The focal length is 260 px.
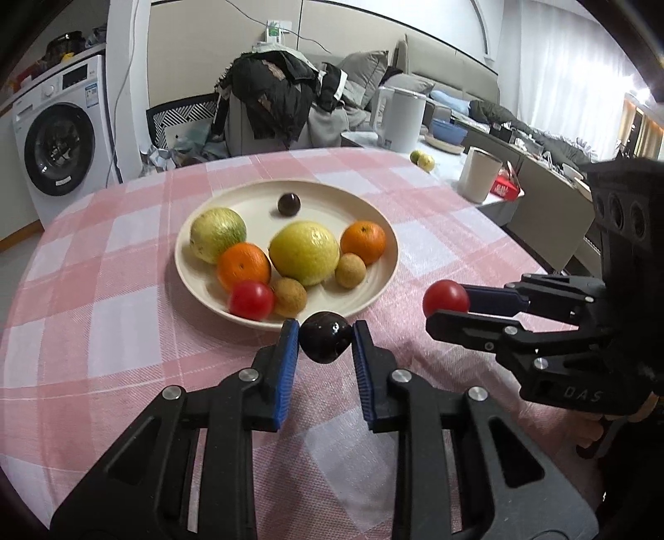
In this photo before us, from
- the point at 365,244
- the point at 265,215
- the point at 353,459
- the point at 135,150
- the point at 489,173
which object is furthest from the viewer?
the point at 135,150

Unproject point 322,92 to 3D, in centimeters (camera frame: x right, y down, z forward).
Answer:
(-1.7, -95.7, 121.2)

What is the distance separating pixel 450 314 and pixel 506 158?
4.152ft

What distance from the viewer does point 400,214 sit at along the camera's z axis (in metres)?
0.325

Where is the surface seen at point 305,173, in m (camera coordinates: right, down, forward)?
(-0.031, -0.138, 0.384)

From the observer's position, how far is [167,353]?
154mm

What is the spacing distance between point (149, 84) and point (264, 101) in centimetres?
134.8

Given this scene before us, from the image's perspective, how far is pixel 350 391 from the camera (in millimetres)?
154

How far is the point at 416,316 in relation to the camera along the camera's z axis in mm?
204

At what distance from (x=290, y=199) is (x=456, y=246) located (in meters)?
0.208

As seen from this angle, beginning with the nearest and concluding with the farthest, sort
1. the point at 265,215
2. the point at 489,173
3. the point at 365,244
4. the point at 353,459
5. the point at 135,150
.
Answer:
the point at 353,459
the point at 365,244
the point at 265,215
the point at 489,173
the point at 135,150

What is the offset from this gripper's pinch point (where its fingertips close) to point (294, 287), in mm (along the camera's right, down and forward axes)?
(-21, -17, 45)

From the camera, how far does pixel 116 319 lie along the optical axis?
16.3 cm

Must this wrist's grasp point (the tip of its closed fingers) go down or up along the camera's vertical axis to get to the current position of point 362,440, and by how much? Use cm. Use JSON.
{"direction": "down", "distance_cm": 7.5}

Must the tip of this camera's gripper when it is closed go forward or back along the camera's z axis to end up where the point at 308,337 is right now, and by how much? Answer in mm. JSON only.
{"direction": "back", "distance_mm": 24}

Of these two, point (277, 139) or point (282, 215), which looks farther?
point (277, 139)

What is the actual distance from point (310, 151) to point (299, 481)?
0.497 metres

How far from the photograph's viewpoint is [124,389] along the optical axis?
123 millimetres

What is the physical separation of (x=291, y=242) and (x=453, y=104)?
232.6cm

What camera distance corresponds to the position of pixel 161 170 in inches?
44.23

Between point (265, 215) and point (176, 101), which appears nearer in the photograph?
point (265, 215)

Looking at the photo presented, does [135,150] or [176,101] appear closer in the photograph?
[135,150]

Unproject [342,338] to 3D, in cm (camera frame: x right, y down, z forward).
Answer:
(0.8, 3.3, 10.6)

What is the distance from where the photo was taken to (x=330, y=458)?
11.8 centimetres

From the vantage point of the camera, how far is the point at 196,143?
5.293 ft

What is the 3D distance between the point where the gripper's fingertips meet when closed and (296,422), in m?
0.067

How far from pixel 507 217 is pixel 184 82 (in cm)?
232.0
